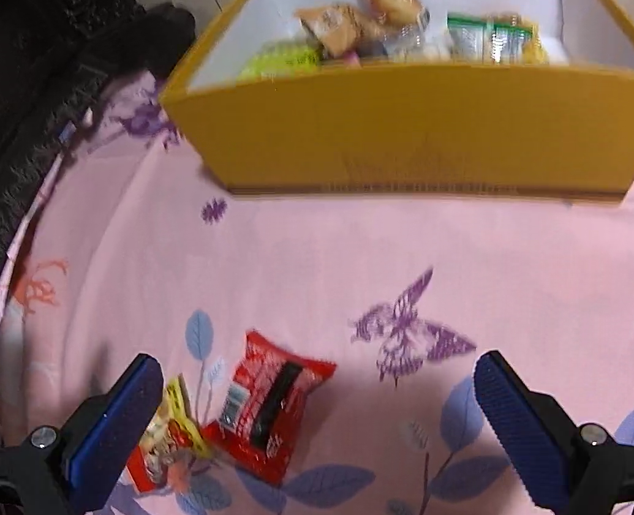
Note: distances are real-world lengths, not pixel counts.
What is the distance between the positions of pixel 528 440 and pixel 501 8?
0.399 meters

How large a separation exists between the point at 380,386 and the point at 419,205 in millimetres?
132

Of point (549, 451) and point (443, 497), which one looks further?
point (443, 497)

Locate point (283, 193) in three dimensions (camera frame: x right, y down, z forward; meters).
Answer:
(-0.028, -0.053, 0.314)

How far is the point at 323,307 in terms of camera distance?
0.258 m

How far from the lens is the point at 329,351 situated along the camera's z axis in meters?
0.242

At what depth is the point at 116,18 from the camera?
0.403 metres

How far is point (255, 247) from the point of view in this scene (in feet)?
0.986

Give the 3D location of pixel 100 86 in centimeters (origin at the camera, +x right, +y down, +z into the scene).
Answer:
(-33.2, -25.9, 46.5)

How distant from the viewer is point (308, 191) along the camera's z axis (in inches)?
11.77

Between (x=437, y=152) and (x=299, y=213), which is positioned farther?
(x=299, y=213)

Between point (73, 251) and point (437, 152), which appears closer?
point (437, 152)

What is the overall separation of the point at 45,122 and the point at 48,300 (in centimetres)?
25.8

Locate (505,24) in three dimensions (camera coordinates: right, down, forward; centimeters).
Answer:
(15.2, -18.7, 23.3)

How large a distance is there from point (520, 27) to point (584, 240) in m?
0.175

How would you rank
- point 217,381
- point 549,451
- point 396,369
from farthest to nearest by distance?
point 217,381 > point 396,369 > point 549,451

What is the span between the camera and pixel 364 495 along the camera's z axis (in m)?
0.191

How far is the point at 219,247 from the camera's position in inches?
12.26

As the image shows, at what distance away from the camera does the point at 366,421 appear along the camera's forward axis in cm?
21.4

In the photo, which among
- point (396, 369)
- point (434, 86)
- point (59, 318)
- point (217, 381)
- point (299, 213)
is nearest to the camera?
point (434, 86)

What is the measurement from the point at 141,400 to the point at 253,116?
0.615ft

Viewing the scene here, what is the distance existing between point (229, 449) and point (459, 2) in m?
0.447

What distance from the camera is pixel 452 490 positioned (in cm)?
17.7
